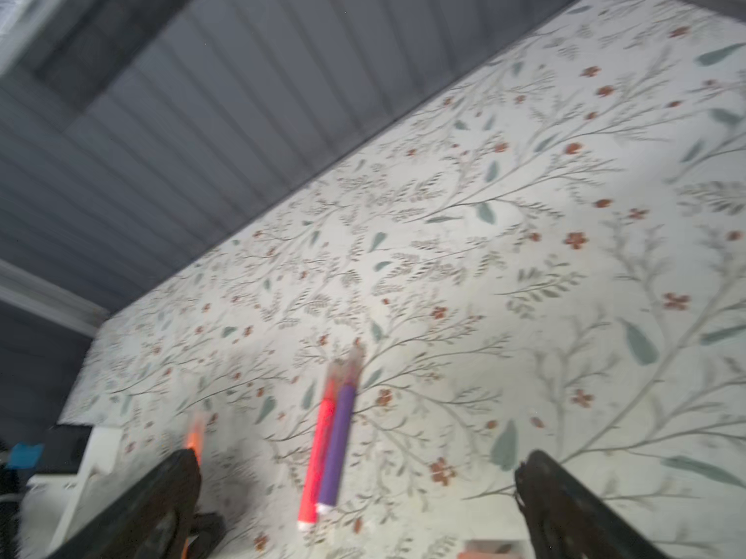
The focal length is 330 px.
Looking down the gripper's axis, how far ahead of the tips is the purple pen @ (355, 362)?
approximately 0.201 m

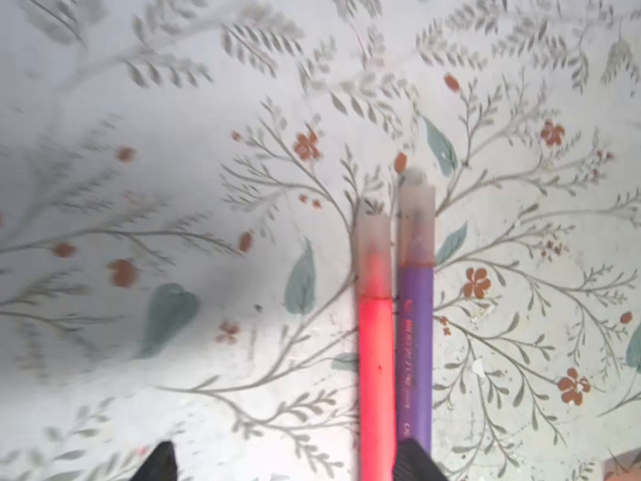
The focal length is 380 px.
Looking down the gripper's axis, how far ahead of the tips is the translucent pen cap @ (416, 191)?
approximately 0.106 m

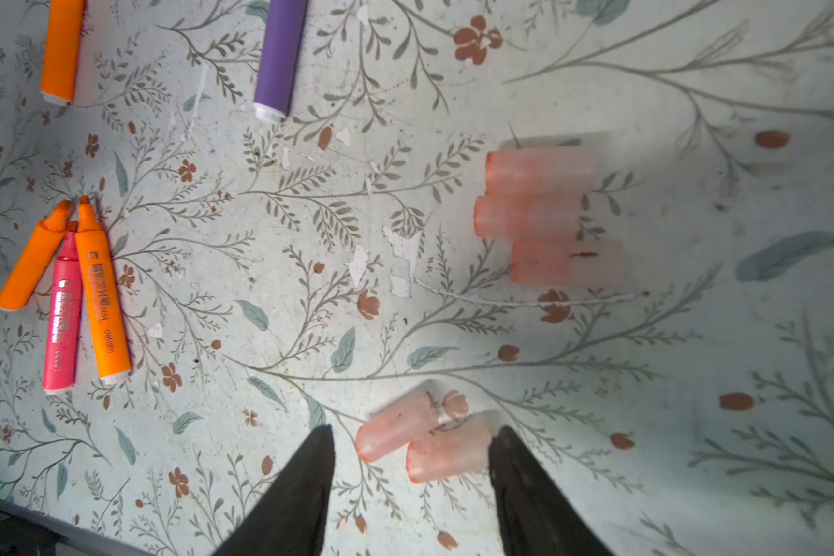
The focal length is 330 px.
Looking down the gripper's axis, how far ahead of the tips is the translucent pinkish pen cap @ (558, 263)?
approximately 0.036 m

